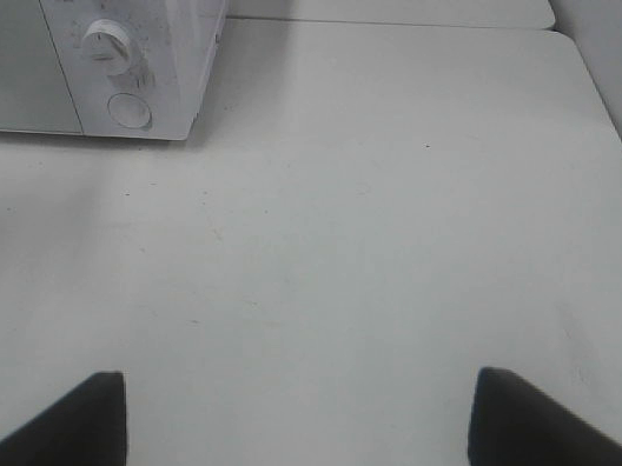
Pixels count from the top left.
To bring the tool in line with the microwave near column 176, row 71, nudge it left.
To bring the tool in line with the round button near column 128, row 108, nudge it left.
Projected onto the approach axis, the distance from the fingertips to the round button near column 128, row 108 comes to 0.413 m.
